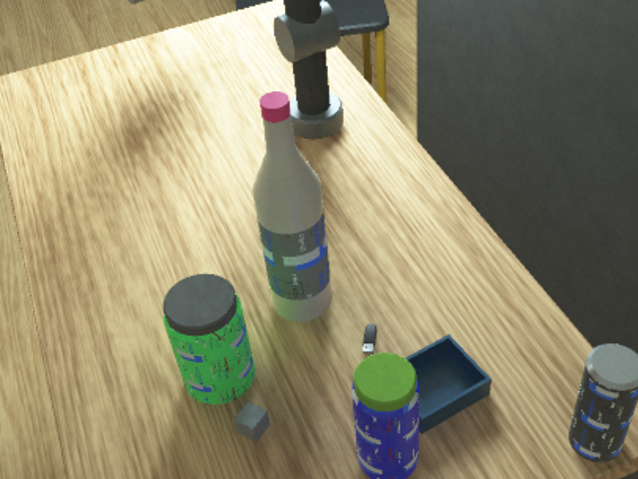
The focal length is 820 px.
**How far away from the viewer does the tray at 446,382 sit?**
0.918 m

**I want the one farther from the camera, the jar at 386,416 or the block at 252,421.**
the block

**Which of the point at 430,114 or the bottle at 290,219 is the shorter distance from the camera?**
the bottle at 290,219

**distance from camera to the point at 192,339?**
0.840 m

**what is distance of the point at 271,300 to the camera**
1.030 m

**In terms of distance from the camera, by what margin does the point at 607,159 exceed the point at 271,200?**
0.402 m

